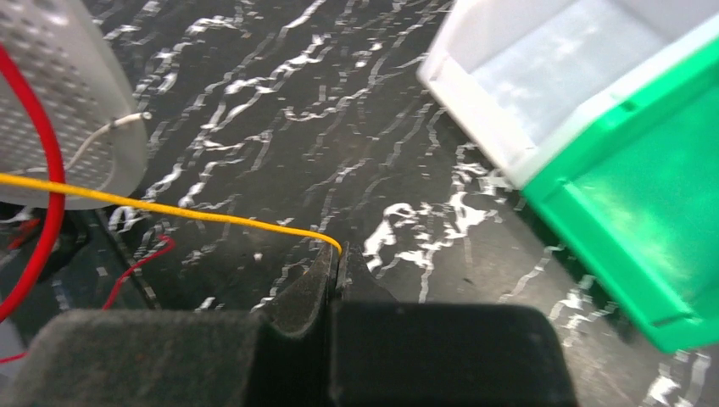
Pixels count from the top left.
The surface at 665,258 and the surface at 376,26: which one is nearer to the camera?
the surface at 665,258
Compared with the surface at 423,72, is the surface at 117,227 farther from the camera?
yes
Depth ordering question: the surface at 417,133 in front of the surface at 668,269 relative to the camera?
no
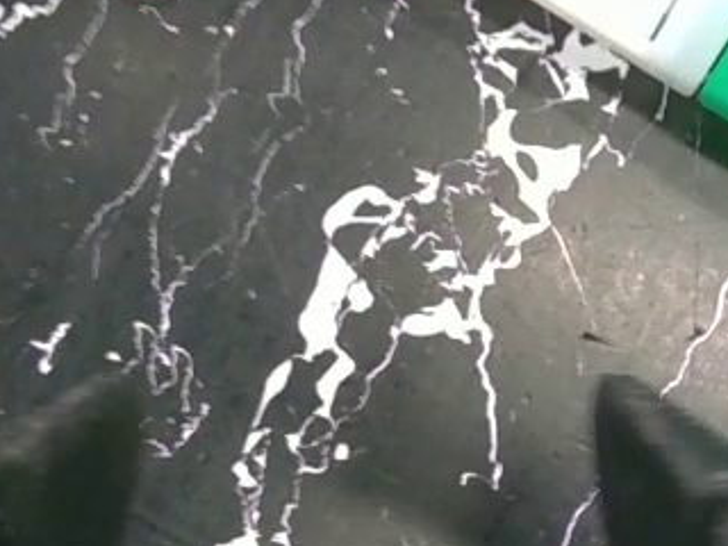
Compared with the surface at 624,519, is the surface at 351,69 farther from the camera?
yes
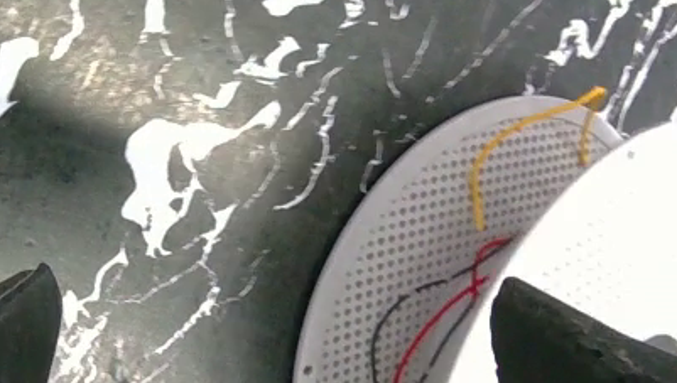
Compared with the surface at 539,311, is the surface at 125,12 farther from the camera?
yes
